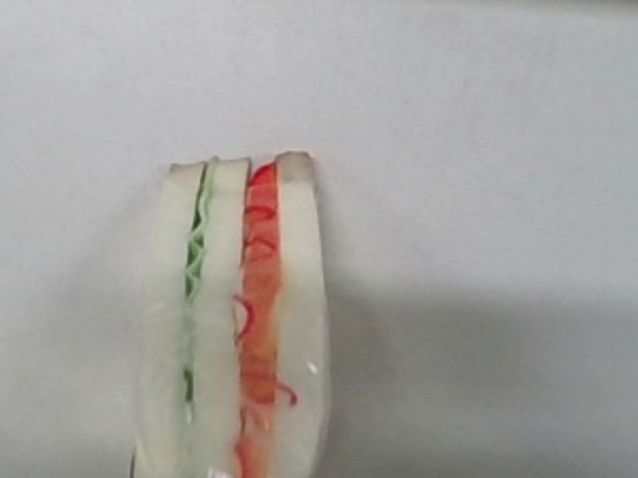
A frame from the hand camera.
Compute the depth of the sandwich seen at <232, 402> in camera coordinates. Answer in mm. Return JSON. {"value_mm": 202}
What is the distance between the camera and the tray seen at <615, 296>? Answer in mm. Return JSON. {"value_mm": 274}
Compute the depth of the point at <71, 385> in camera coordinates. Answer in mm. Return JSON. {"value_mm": 270}
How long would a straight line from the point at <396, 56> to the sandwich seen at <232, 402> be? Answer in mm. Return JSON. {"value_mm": 123}
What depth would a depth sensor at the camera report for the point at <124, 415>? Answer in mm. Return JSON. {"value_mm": 272}
